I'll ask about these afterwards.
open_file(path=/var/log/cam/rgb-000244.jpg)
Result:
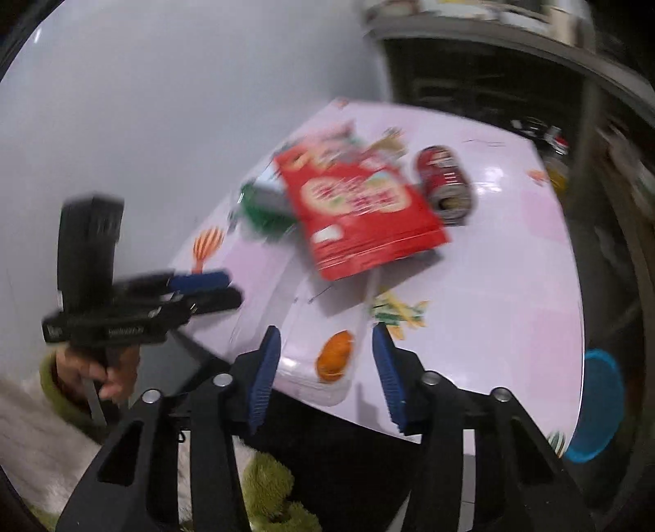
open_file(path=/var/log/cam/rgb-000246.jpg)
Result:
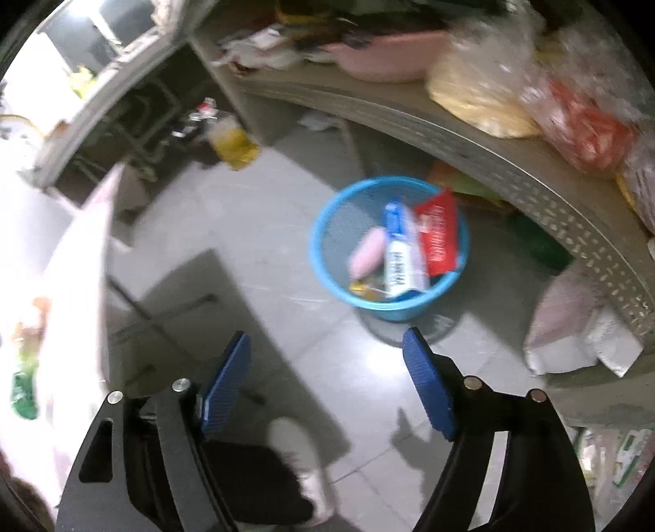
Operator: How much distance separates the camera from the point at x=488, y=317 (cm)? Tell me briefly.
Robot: I'd say 45.0 cm.
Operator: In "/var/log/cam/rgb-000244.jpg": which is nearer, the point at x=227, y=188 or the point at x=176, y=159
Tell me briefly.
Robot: The point at x=176, y=159 is closer to the camera.
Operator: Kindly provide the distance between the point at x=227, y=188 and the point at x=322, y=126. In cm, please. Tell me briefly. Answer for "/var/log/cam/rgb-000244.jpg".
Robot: My estimate is 28.0 cm.
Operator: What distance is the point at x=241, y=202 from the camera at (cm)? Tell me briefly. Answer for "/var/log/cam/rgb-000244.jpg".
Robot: 31.7 cm, roughly.
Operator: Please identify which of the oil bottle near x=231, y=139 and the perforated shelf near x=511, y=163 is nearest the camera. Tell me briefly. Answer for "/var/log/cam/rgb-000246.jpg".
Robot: The perforated shelf is closest.
